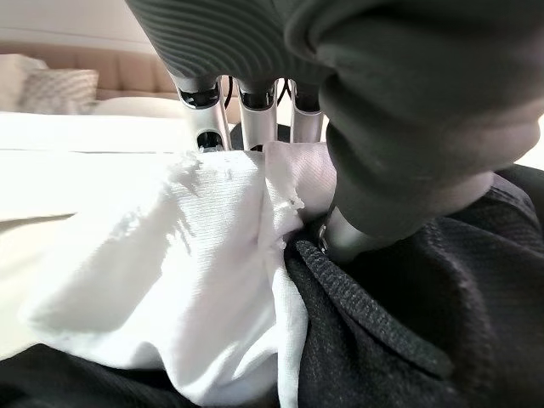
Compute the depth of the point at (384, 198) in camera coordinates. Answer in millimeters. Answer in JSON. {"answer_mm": 66}
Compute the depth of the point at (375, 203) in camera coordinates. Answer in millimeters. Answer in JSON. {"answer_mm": 68}
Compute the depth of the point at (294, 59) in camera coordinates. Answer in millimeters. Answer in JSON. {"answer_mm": 68}
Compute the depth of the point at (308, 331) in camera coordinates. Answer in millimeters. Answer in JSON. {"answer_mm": 78}
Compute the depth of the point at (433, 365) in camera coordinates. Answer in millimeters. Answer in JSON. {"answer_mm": 69}
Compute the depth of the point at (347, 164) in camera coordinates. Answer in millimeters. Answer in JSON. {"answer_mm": 66}
